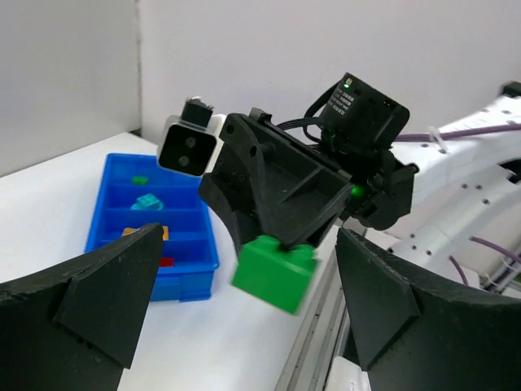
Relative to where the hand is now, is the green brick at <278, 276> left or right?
right

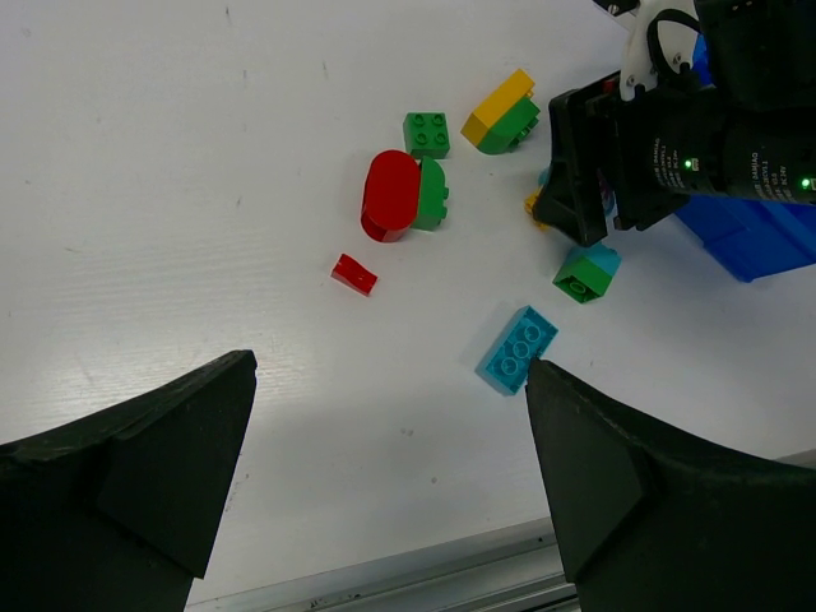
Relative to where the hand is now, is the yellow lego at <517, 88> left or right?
right

